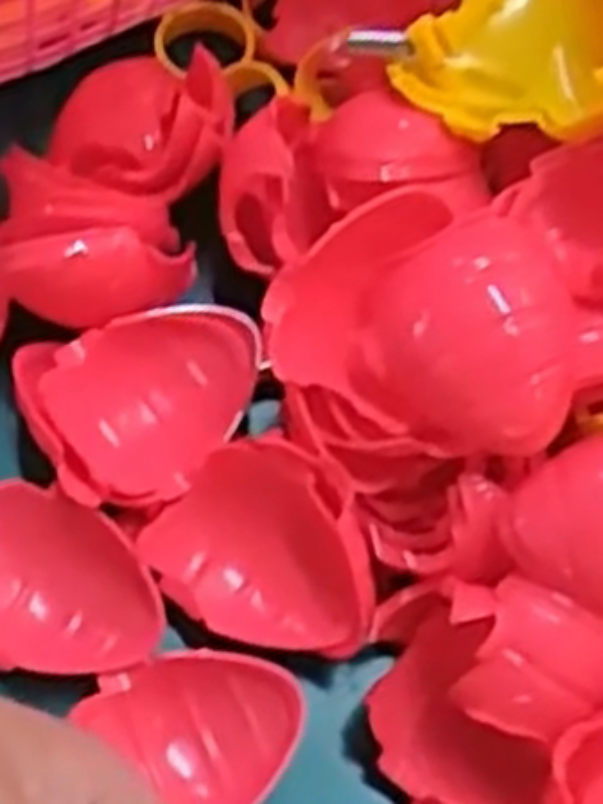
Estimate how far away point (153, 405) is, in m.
0.286
